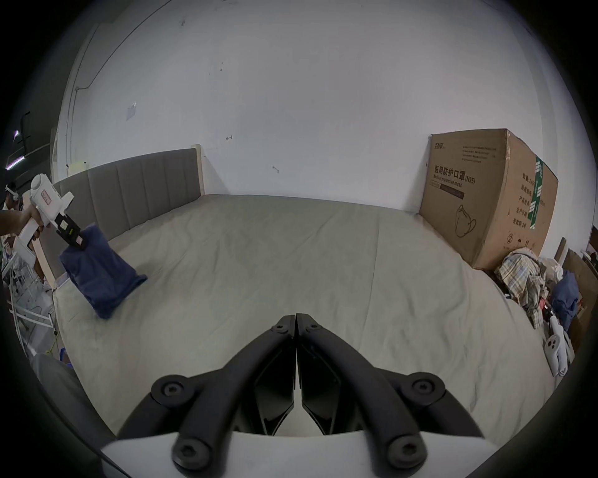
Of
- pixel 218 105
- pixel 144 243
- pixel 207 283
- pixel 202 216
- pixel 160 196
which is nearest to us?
pixel 207 283

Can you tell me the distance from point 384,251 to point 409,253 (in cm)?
8.9

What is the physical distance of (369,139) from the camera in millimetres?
841

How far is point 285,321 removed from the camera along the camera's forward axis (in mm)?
96

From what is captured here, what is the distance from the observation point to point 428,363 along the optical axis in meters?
0.19

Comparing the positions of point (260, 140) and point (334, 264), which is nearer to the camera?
point (334, 264)

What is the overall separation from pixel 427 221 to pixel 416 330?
0.79 metres

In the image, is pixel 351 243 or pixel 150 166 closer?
pixel 351 243

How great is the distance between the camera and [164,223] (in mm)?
670

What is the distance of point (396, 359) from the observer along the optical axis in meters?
0.21

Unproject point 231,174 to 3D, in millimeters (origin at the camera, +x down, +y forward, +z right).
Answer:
(-444, 1105, -461)

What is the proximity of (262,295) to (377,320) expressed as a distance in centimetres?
22.8

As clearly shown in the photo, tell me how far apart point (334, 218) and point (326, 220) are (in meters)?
0.04

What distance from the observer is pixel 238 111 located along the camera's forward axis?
2.965 feet

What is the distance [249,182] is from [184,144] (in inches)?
26.15

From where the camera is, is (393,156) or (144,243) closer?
(144,243)

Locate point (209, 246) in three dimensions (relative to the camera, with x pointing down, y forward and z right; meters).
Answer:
(0.020, 0.502, -0.278)

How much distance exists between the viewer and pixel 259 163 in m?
1.04

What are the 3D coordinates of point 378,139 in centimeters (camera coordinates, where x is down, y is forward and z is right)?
(-56.2, 83.0, 44.4)

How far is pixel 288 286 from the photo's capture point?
36.9 cm

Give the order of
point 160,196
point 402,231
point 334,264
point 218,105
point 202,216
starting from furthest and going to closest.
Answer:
1. point 218,105
2. point 160,196
3. point 202,216
4. point 402,231
5. point 334,264

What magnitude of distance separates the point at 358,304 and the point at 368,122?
0.95 metres

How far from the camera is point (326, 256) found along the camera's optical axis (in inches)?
18.78
